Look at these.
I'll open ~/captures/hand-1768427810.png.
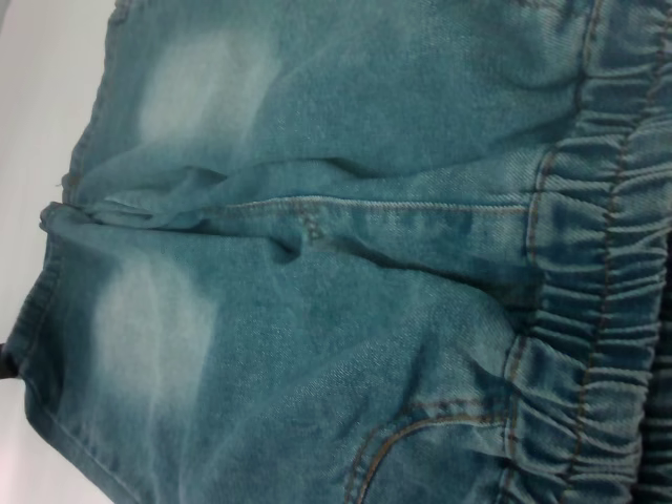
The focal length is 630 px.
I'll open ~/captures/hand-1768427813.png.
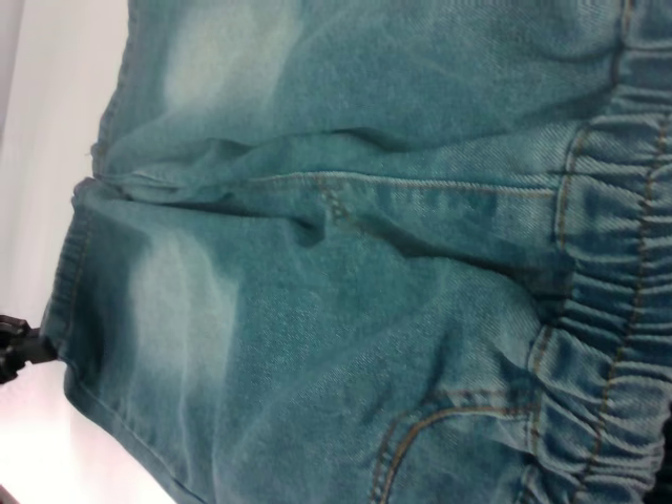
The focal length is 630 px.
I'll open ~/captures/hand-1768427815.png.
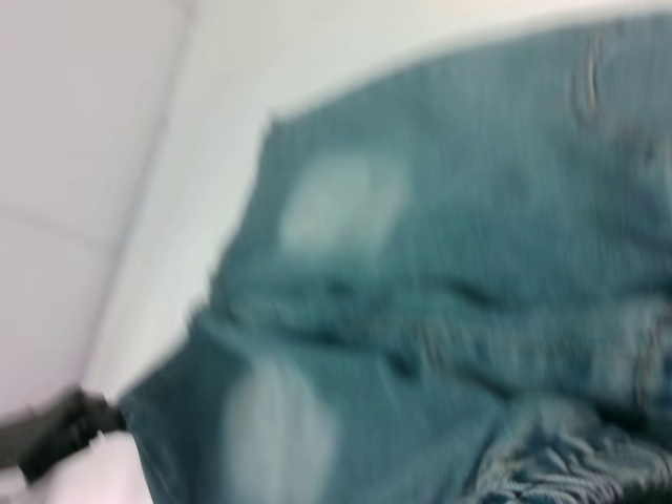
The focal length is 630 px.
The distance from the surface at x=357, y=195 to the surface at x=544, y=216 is 18.2 centimeters.
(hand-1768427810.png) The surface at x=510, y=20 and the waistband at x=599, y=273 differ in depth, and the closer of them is the waistband at x=599, y=273.
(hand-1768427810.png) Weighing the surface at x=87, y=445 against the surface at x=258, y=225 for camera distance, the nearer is the surface at x=258, y=225.
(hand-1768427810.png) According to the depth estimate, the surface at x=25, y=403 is 55.2 centimeters from the camera.
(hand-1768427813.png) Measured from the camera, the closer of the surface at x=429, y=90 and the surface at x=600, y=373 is the surface at x=600, y=373.
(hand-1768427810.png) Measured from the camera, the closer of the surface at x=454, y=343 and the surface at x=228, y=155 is the surface at x=454, y=343.
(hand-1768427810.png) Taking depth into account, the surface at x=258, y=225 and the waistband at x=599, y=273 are 20.0 centimeters apart.
